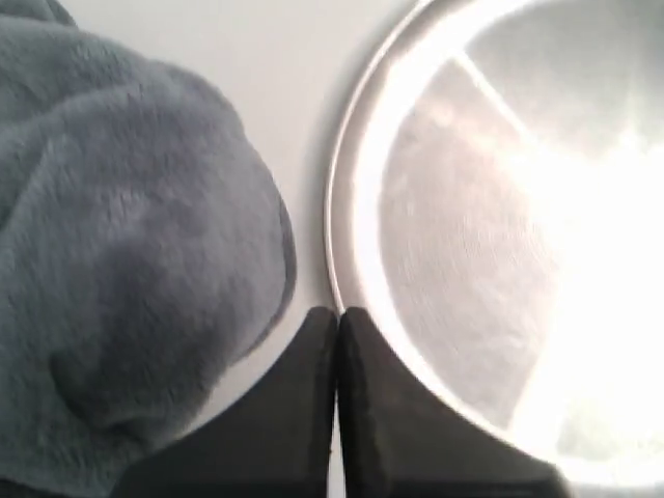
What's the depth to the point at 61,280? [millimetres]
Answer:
154mm
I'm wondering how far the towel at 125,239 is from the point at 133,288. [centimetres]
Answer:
1.6cm
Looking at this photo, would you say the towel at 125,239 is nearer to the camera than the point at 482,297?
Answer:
yes
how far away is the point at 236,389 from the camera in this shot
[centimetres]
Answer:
25.0cm
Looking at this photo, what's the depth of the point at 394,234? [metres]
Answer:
0.247m
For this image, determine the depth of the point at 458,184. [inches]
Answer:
9.7in
